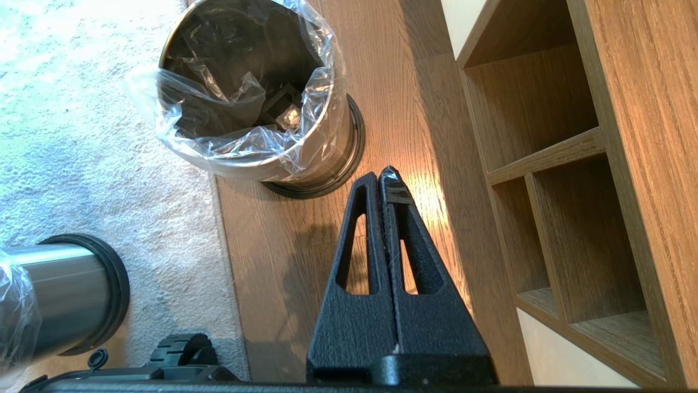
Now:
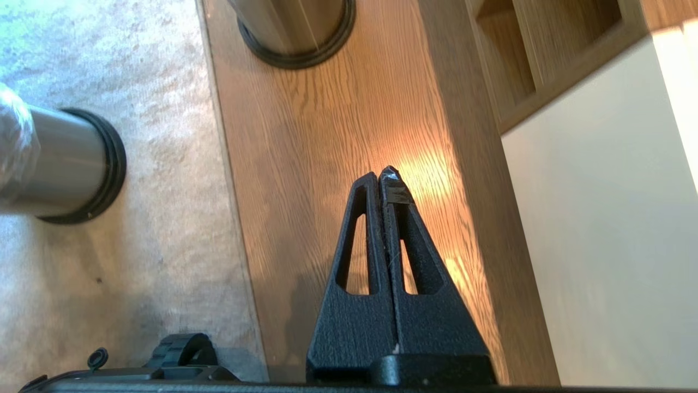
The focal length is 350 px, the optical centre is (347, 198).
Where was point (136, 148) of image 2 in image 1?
[140, 276]
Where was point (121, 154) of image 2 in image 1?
[124, 283]
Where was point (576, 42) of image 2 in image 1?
[599, 267]
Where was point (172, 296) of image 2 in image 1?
out of view
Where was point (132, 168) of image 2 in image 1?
[136, 297]
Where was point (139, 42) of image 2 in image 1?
[142, 164]
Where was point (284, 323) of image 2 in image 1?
out of view
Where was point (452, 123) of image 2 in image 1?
[463, 260]
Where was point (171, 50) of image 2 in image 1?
[175, 174]
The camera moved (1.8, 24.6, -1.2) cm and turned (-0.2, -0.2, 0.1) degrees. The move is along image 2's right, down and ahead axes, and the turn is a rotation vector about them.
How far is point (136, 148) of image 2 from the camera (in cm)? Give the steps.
In image 1: (140, 276)
Lens distortion: small
Corrected for the turn = (140, 276) rotated by (0.2, 0.2, -0.1) degrees = (142, 275)
Parallax in y = 275 − 148 = 127 px
Pixels from centre = 275 − 198 = 77 px
Depth = (focal length × move down − pixels from centre × move ahead) ÷ parallax = (350 × 24.6 − 77 × (-1.2)) ÷ 127 = (8610 − (-92.4)) ÷ 127 = 8702.4 ÷ 127 = 68.5 cm
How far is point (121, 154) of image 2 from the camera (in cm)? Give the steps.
In image 1: (124, 283)
Lens distortion: small
Corrected for the turn = (124, 283) rotated by (0.2, 0.2, -0.1) degrees = (126, 282)
Parallax in y = 282 − 154 = 128 px
Pixels from centre = 282 − 198 = 84 px
Depth = (focal length × move down − pixels from centre × move ahead) ÷ parallax = (350 × 24.6 − 84 × (-1.2)) ÷ 128 = (8610 − (-100.8)) ÷ 128 = 8710.8 ÷ 128 = 68.1 cm
